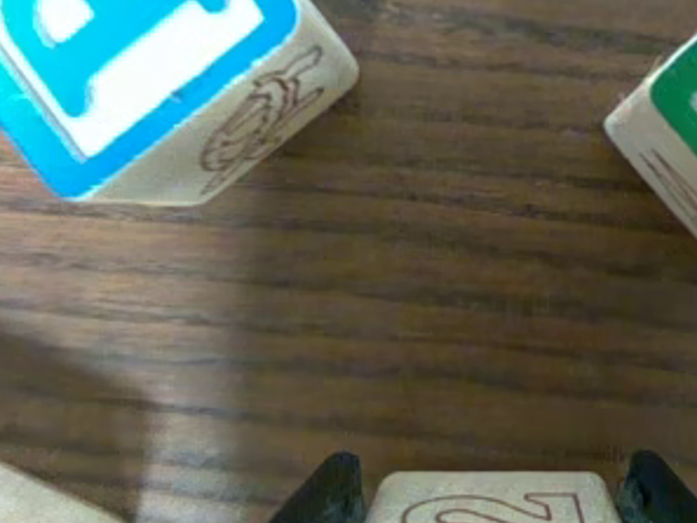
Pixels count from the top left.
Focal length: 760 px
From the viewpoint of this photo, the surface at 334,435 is 11 centimetres away.
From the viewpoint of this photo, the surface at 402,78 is 10 centimetres away.
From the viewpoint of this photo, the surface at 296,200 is 10 centimetres away.
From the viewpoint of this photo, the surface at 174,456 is 11 centimetres away.
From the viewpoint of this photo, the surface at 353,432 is 10 centimetres away.
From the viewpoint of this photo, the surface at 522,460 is 10 centimetres away.
